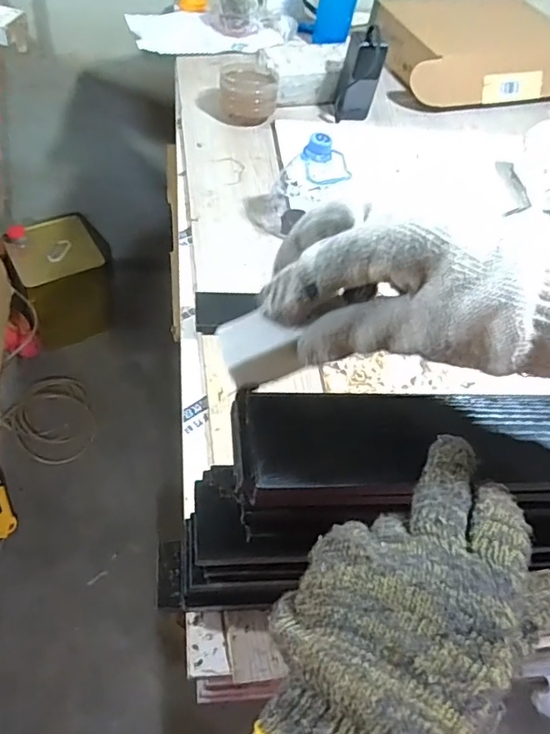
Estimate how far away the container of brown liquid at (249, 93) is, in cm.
91.9
